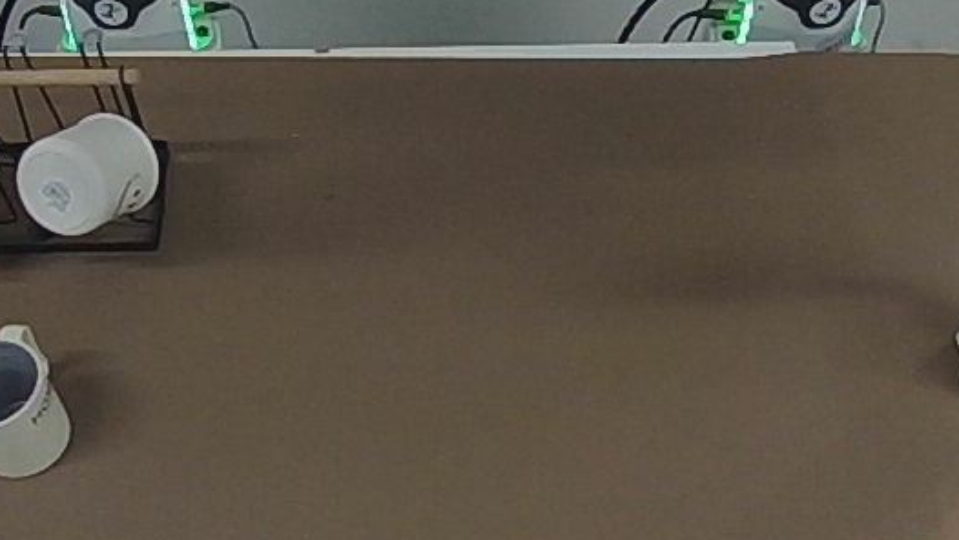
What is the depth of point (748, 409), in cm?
99.6
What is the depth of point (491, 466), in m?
0.959
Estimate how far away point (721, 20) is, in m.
1.442
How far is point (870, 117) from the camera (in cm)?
120.2
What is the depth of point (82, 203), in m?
0.957
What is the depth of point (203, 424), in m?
0.975
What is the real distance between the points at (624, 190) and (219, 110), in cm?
44.0
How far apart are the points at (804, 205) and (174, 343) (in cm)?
63.4
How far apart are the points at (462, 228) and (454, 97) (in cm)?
18.0
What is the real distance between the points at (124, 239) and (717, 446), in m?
0.594
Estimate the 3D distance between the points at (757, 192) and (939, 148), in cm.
20.8
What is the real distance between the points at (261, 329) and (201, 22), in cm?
52.4
